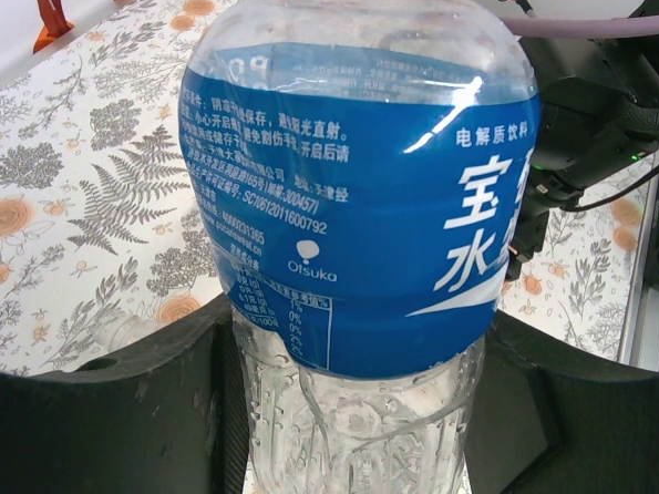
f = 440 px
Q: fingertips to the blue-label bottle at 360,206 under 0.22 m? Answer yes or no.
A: Yes.
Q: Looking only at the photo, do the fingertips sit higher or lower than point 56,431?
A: Higher.
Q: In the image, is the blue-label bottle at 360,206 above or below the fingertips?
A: Above.
